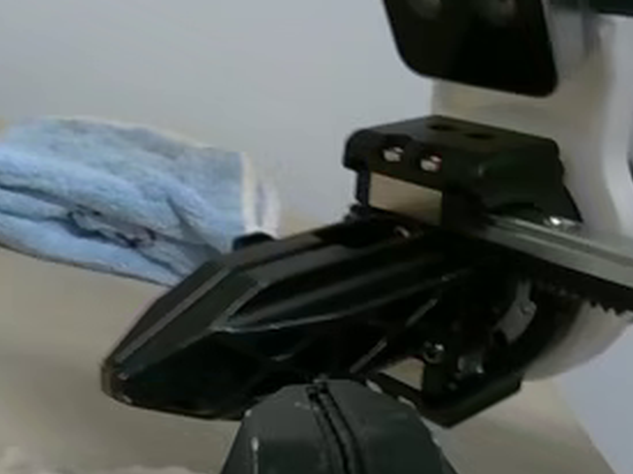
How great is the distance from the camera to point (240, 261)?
0.17 m

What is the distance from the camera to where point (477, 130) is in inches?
7.96

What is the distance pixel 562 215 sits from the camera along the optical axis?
195 millimetres

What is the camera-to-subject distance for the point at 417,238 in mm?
189

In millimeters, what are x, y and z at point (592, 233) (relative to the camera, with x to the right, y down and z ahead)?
(53, 0, 184)

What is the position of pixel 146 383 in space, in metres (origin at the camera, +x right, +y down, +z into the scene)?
(-0.028, 0.024, 0.148)

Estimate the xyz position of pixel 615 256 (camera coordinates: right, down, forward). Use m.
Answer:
(0.054, 0.004, 0.171)

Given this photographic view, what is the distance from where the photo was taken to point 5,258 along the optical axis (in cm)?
39.4

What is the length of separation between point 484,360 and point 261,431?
12.5cm

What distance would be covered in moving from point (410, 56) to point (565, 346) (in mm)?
73

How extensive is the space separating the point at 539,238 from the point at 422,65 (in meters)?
0.05

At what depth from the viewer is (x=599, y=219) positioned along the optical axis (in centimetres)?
20.0

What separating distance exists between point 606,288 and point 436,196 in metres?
0.04

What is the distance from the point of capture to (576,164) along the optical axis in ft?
0.65

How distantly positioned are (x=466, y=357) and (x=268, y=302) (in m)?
0.05

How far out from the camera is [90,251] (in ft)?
1.36

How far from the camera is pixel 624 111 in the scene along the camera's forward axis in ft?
0.65

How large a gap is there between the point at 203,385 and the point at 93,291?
25.4 cm
